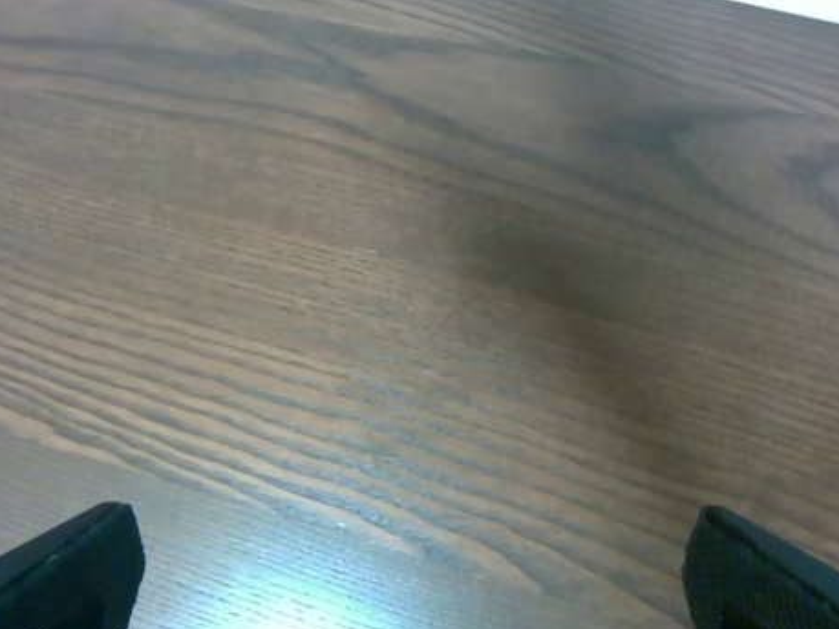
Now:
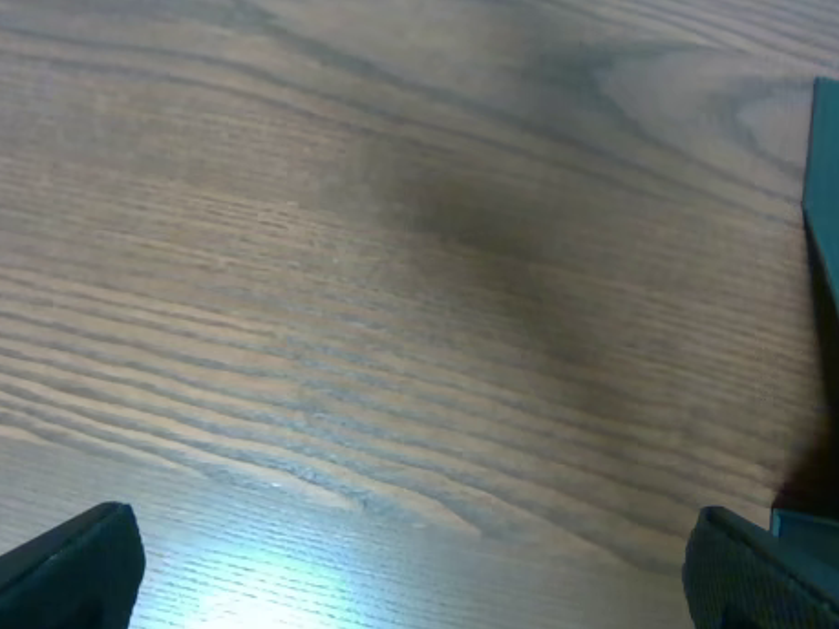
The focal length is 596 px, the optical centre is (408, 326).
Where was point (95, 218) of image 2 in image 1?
[189, 258]
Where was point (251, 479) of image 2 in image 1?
[318, 517]
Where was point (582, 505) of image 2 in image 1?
[646, 569]
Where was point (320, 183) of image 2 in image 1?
[399, 234]
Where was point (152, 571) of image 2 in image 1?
[217, 599]
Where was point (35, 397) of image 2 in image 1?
[123, 423]
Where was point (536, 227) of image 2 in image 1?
[609, 285]
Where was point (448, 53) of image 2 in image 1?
[528, 114]
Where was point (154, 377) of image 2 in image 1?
[233, 411]
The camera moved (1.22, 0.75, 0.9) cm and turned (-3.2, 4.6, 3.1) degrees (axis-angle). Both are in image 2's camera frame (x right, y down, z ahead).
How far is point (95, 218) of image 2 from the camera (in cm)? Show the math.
Same point in image 1: (189, 258)
Lens distortion: small
Without the rotation = (189, 258) rotated by (3.2, -4.6, -3.1) degrees = (127, 235)
Disparity in x = 127 - 95 = 32 px
Pixels from centre = 127 - 408 = -281 px
Depth = (focal length * move right - pixels from centre * move ahead) / disparity = (596 * 1.22 - (-281) * 0.9) / 32 = (727.12 - (-252.9)) / 32 = 980.02 / 32 = 30.6 cm
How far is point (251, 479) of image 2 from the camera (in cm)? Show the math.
Same point in image 1: (318, 517)
Lens distortion: small
Without the rotation = (318, 517) rotated by (3.2, -4.6, -3.1) degrees = (280, 489)
Disparity in x = 280 - 251 = 29 px
Pixels from centre = 280 - 408 = -128 px
Depth = (focal length * move right - pixels from centre * move ahead) / disparity = (596 * 1.22 - (-128) * 0.9) / 29 = (727.12 - (-115.2)) / 29 = 842.32 / 29 = 29.0 cm
